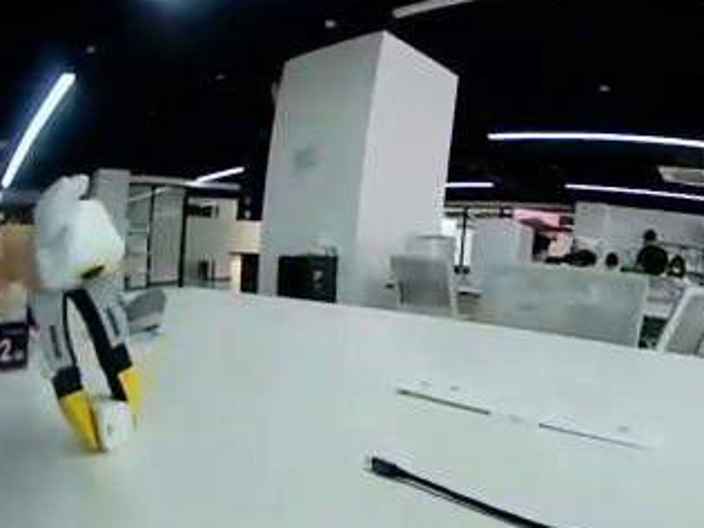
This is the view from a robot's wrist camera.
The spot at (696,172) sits 4036 millimeters from the camera.
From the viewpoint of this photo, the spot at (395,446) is 367 millimeters away.
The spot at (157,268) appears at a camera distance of 6733 millimeters.
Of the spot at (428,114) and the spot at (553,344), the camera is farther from the spot at (428,114).
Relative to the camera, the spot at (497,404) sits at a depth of 474 millimeters.
